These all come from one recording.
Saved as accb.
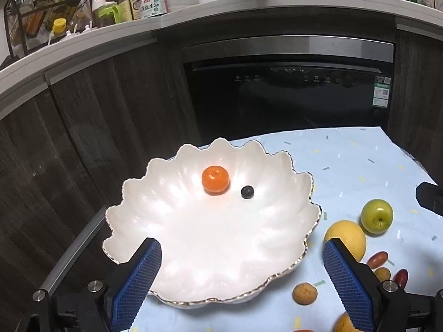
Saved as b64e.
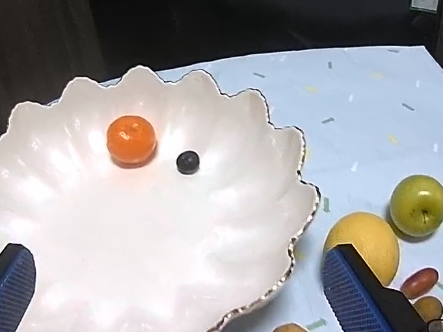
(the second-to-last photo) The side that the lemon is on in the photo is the right.
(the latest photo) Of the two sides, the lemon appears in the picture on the right.
